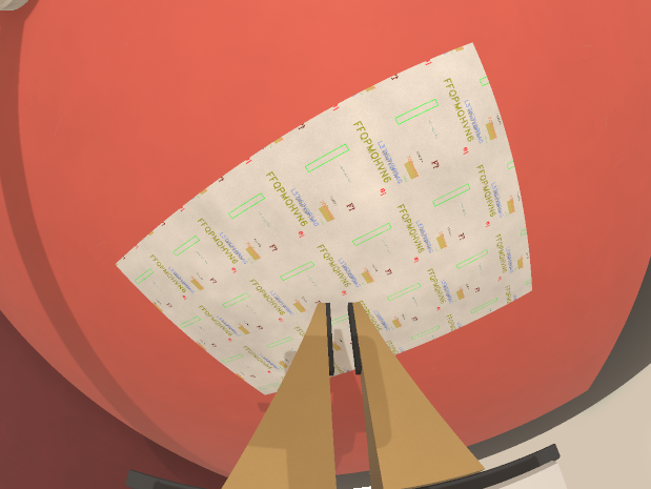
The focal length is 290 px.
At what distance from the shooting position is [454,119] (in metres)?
0.144

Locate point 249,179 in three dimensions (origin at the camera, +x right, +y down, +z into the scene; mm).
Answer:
(-45, -38, 164)

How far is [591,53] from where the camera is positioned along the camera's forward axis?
0.349 ft

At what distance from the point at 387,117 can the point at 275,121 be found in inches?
2.41

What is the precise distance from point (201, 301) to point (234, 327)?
0.037m

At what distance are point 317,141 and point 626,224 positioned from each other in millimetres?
308

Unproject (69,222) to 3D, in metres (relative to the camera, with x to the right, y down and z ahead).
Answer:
(-0.213, -0.019, 0.175)

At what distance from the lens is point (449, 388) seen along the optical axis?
11.64 inches

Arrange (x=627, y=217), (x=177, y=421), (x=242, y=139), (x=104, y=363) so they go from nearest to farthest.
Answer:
(x=242, y=139)
(x=627, y=217)
(x=104, y=363)
(x=177, y=421)

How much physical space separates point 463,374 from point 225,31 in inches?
14.64

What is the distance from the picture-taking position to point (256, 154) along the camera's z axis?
0.156 m

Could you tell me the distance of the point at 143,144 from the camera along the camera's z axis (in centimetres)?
14.9

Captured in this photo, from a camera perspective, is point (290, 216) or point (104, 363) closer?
point (290, 216)

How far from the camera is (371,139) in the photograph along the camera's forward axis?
0.152 metres

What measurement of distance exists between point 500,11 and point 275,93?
0.462 feet

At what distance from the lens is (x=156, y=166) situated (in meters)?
0.157

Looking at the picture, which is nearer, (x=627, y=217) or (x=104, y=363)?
(x=627, y=217)

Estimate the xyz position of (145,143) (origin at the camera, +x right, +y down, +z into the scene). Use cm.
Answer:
(-11.2, -6.3, 14.8)

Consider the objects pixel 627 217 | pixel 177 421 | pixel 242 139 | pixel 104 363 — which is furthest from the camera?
pixel 177 421

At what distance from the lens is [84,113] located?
133mm

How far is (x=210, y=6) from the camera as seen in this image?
10.9 centimetres

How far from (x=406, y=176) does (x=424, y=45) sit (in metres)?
0.077

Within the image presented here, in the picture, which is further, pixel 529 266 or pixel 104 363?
pixel 104 363
